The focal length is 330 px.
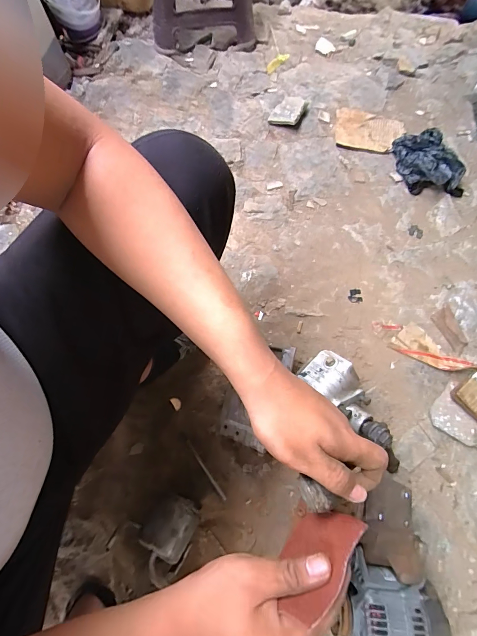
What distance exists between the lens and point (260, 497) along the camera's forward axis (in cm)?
67.8

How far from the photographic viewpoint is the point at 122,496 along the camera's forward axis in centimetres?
66.4

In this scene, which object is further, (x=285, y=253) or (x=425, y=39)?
(x=425, y=39)

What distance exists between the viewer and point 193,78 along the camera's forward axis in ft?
3.304

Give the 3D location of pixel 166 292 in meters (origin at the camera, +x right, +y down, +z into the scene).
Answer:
(-0.062, -0.022, 0.288)

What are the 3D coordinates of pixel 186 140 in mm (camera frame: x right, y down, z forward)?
(-56, -191, 357)

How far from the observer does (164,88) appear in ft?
3.243

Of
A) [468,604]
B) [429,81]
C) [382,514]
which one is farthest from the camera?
[429,81]

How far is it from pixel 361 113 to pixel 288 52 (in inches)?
11.69

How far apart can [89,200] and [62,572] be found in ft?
2.268

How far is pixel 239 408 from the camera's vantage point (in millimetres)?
712

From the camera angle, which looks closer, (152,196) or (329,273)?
(152,196)

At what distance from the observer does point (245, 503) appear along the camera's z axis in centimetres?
67.1

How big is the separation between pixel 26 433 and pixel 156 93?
1.033 meters

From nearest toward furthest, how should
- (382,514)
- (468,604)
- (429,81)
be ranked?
1. (382,514)
2. (468,604)
3. (429,81)

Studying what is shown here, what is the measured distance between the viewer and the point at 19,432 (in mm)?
300

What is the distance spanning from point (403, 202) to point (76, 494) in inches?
40.22

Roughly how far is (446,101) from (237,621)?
123.4 centimetres

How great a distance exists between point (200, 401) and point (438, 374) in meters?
0.529

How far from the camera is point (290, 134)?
95.7 cm

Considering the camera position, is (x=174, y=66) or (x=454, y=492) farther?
(x=174, y=66)

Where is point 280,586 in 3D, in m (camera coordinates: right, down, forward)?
(0.032, 0.204, 0.251)

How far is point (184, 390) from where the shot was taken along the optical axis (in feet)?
2.420
